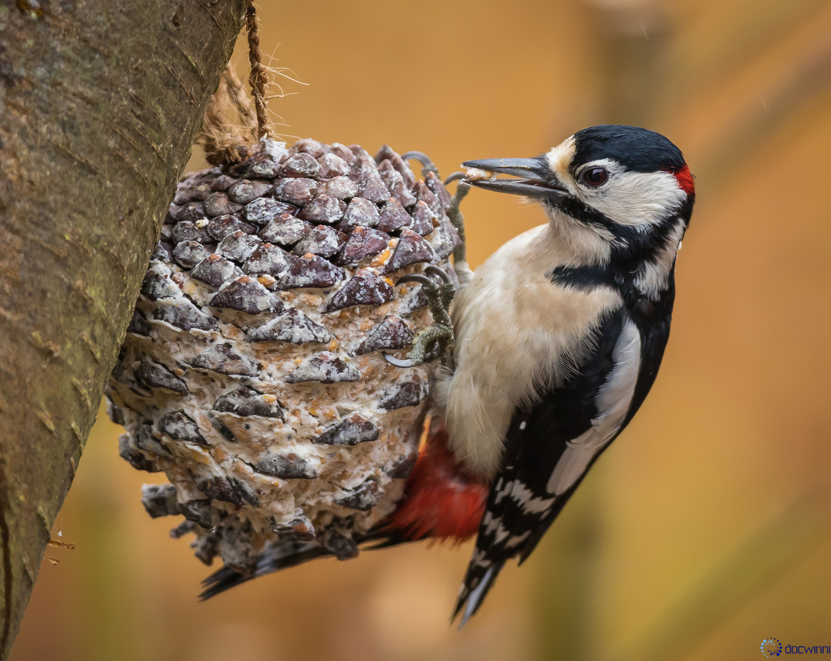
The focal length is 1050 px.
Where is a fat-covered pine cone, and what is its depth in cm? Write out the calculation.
Location: (283, 349)
Opposite edges: (227, 561), (337, 146)
Size in the image = sqrt((337 - 227)^2 + (561 - 146)^2) = 429 px
Real size: about 11.0 cm
Distance = focal length * real size / size in the image = 1050 * 11.0 / 429 = 26.9 cm
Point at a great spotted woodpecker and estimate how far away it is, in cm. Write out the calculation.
Location: (540, 349)
Opposite edges: (453, 616), (656, 134)
Size in the image = sqrt((656 - 453)^2 + (616 - 134)^2) = 523 px
Real size: about 15.9 cm
Distance = focal length * real size / size in the image = 1050 * 15.9 / 523 = 31.9 cm
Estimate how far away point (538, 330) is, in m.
0.314
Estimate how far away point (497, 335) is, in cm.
31.4
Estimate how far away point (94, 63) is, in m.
0.210
